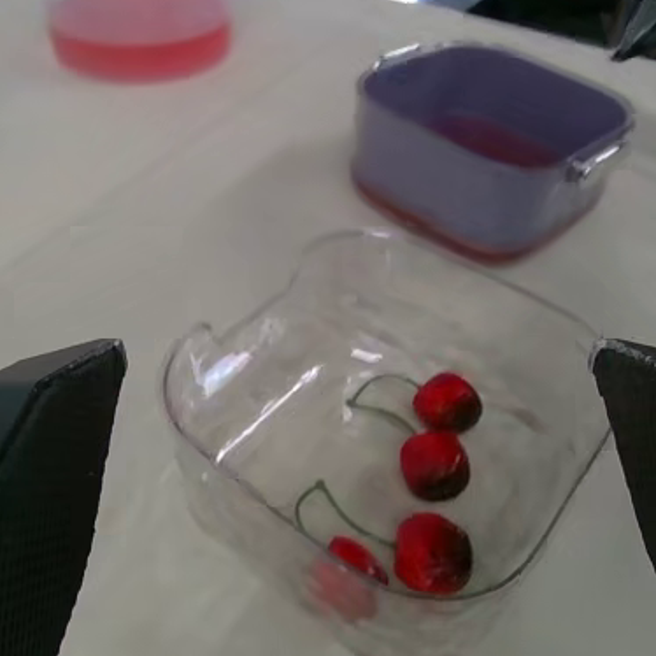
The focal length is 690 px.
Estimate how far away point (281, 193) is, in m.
0.469
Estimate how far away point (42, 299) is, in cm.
38.1
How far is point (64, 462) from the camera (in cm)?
7.6
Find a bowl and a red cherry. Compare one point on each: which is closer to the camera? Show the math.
Bowl: at (288, 406), depth ≈ 33.4 cm
Red cherry: at (432, 546), depth ≈ 26.2 cm
Comparison: 26.2 < 33.4
Closer to the camera: red cherry
